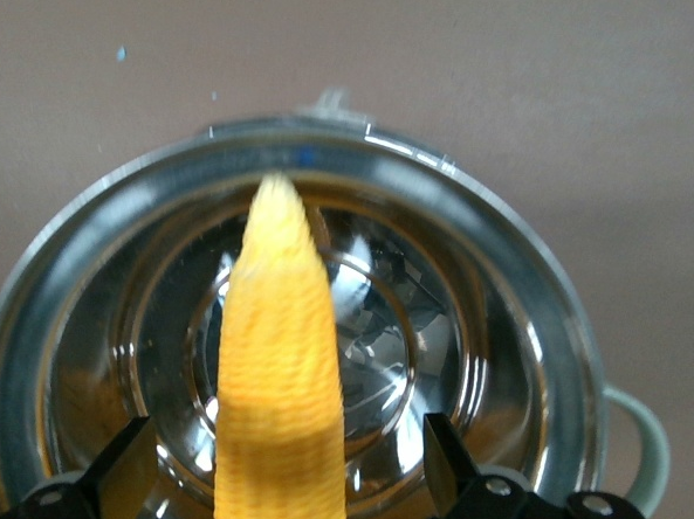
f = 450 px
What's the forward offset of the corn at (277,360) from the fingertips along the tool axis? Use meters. 0.020 m
